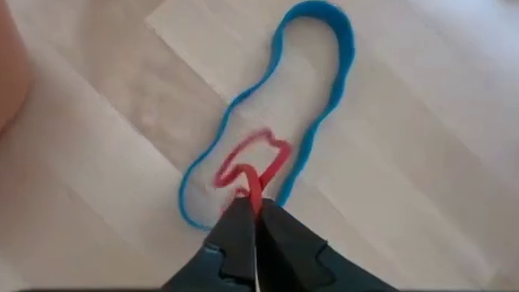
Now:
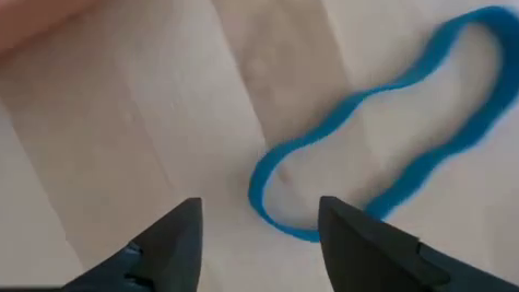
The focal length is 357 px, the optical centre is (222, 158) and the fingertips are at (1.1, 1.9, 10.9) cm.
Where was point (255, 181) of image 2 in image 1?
[181, 202]
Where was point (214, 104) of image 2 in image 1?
[127, 159]
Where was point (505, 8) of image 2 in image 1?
out of view
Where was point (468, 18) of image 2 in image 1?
[287, 17]
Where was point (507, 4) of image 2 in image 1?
out of view
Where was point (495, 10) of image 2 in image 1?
[303, 4]
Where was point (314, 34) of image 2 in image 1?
[181, 79]
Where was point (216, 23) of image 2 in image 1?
[104, 101]
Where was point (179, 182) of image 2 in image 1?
[121, 227]
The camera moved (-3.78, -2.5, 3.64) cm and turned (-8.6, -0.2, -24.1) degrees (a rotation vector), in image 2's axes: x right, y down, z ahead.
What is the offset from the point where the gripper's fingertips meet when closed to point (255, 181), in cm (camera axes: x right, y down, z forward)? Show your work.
Same point in image 1: (181, 202)
Lens distortion: small
Corrected for the turn = (181, 202) rotated by (8.6, 0.2, 24.1) degrees = (179, 130)
Parallax in x = 179 - 255 = -76 px
Pixels from centre = 179 - 222 = -43 px
Depth = (focal length * move right - pixels from centre * move ahead) / parallax = (357 * (-3.78) - (-43) * 3.64) / (-76) = (-1349.46 - (-156.52)) / (-76) = -1192.94 / (-76) = 15.7 cm
Right of the camera = (x - centre x) * depth / focal length = (255 - 222) * 15.7 / 357 = 1.5 cm
Down from the camera = (y - centre y) * depth / focal length = (181 - 158) * 15.7 / 357 = 1.0 cm
Offset = (right, down, depth) - fingertips = (1.5, 1.0, 15.7) - (1.1, 1.9, 10.9) = (0.4, -0.9, 4.8) cm
Between the fingers? no
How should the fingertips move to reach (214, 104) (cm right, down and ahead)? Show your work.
Same point in image 1: (127, 159)
Lens distortion: small
Corrected for the turn = (127, 159) rotated by (8.6, 0.2, 24.1) degrees = (146, 67)
Parallax in x = 146 - 214 = -68 px
Pixels from centre = 146 - 222 = -76 px
Depth = (focal length * move right - pixels from centre * move ahead) / parallax = (357 * (-3.78) - (-76) * 3.64) / (-68) = (-1349.46 - (-276.64)) / (-68) = -1072.82 / (-68) = 15.8 cm
Right of the camera = (x - centre x) * depth / focal length = (214 - 222) * 15.8 / 357 = -0.4 cm
Down from the camera = (y - centre y) * depth / focal length = (104 - 158) * 15.8 / 357 = -2.4 cm
Offset = (right, down, depth) - fingertips = (-0.4, -2.4, 15.8) - (1.1, 1.9, 10.9) = (-1.5, -4.3, 4.9) cm
Between the fingers? no
